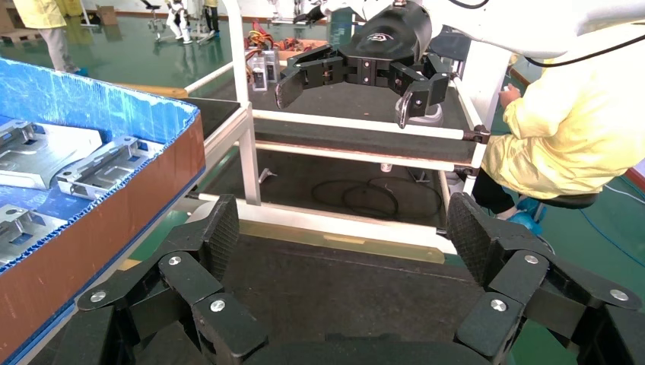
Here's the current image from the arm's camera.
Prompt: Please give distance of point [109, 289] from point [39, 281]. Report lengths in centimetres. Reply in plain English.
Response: That's roughly 19.6 cm.

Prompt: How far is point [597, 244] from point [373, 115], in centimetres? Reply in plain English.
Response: Looks like 142.1 cm.

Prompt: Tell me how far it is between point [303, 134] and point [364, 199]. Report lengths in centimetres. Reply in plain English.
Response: My estimate is 51.2 cm.

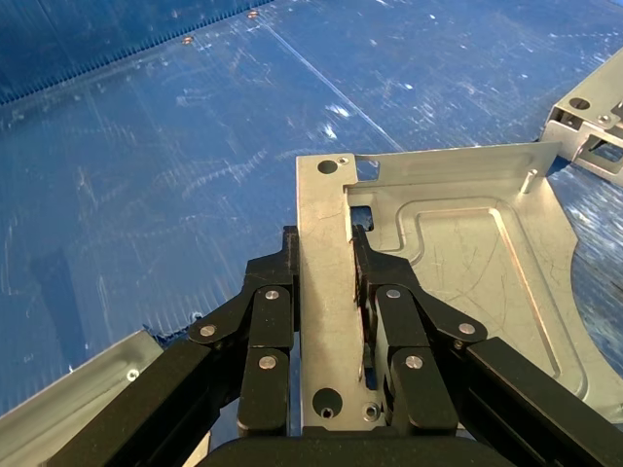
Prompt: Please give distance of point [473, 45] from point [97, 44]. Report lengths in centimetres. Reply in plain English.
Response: That's roughly 24.2 cm.

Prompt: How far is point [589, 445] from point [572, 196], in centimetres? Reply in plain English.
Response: Looks like 14.0 cm.

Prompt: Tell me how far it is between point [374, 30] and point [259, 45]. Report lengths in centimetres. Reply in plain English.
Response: My estimate is 7.6 cm.

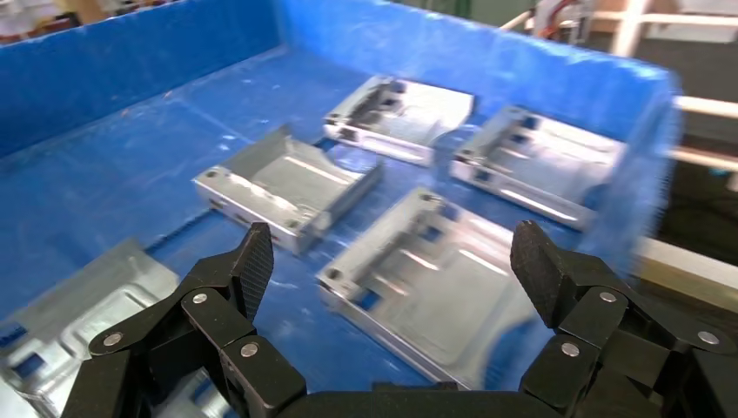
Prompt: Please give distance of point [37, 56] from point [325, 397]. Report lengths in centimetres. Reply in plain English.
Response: That's roughly 45.3 cm.

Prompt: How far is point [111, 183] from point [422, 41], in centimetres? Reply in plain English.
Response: Looks like 34.5 cm.

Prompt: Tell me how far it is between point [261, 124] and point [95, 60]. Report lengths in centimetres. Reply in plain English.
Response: My estimate is 18.2 cm.

